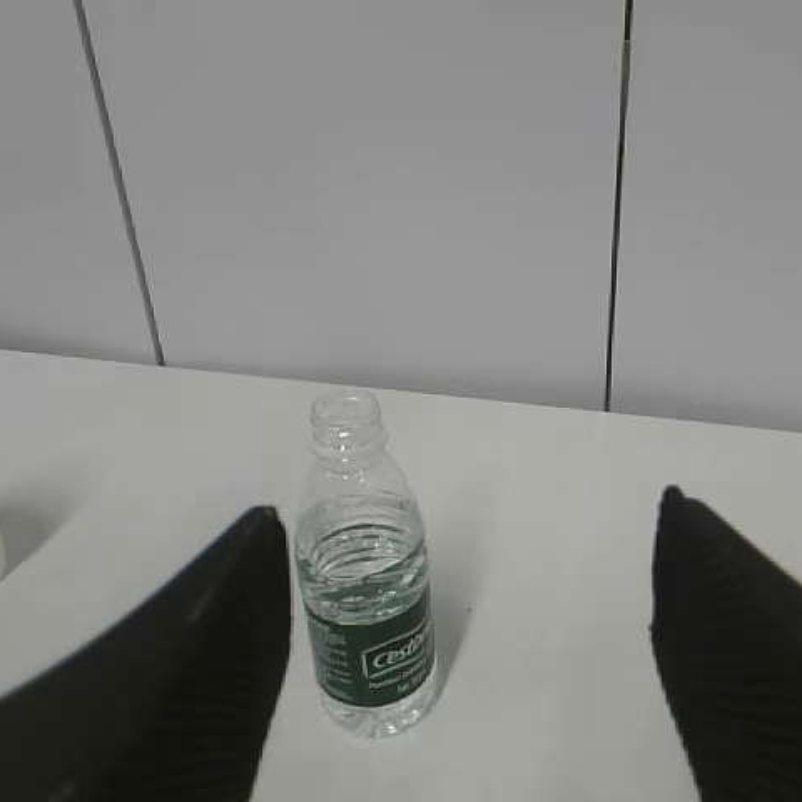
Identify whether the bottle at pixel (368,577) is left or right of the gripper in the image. Left
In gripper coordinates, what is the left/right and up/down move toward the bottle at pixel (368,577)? 4.2 centimeters to the left, then 15.5 centimeters down
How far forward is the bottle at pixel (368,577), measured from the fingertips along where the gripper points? 18.9 centimeters
